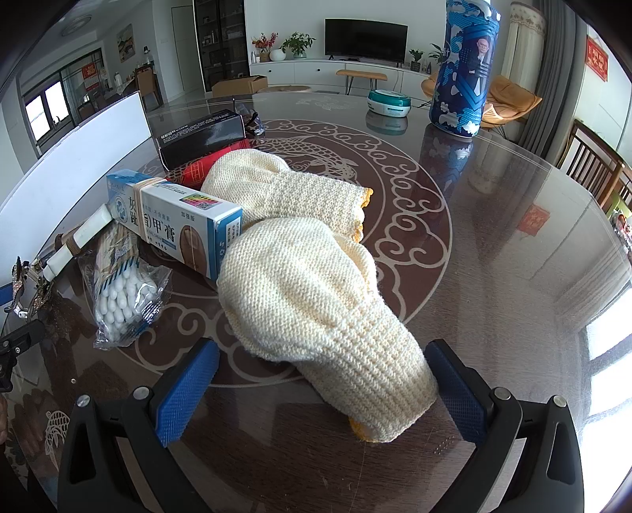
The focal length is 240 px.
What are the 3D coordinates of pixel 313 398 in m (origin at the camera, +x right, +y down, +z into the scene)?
(-0.003, 0.058, 0.100)

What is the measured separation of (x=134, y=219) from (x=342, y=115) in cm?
31.1

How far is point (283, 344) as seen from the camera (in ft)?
0.249

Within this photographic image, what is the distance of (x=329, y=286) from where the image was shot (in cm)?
8.4

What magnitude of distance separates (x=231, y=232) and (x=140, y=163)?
282 mm

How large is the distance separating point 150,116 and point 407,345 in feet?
2.592

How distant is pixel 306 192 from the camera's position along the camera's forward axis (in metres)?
0.130

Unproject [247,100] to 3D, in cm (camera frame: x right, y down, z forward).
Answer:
(-14.9, -34.9, 39.2)

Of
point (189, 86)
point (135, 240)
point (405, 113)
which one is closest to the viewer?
point (135, 240)

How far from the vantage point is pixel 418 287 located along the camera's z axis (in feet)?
0.440

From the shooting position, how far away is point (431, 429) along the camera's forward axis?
3.45 inches

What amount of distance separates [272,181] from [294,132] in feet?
0.583

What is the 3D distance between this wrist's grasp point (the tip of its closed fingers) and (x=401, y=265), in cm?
6.5

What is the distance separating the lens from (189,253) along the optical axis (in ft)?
0.403

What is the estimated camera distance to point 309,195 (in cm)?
13.0

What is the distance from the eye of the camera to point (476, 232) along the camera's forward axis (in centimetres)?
16.3

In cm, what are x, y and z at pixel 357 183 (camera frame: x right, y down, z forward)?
(3.2, -7.4, 19.4)

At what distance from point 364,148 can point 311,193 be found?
0.148 m

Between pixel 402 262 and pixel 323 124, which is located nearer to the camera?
pixel 402 262

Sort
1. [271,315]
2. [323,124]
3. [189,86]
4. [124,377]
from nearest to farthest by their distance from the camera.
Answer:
[271,315] → [124,377] → [323,124] → [189,86]

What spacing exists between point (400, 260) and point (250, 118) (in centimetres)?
24.4

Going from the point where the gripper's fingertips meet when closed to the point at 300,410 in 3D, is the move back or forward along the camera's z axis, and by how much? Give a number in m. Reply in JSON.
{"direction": "back", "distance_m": 0.033}

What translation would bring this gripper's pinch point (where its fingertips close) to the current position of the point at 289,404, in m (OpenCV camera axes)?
(-0.015, 0.024, -0.032)

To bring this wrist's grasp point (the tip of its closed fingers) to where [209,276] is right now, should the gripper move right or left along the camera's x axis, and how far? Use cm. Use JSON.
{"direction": "left", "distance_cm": 6.2}

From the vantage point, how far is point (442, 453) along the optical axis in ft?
0.260

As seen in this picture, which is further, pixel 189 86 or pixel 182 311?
pixel 189 86

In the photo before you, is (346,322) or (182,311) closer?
(346,322)
